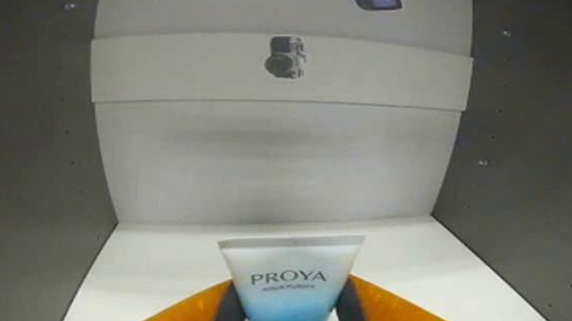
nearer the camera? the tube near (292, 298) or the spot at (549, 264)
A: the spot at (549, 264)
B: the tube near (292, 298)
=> B
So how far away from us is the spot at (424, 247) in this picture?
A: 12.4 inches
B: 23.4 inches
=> A
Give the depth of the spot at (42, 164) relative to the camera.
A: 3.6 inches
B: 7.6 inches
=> B
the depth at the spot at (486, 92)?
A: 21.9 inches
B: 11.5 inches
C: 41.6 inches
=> B
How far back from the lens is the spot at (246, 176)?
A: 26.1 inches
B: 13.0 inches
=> B
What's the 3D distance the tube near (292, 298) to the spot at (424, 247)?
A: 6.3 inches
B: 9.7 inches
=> B
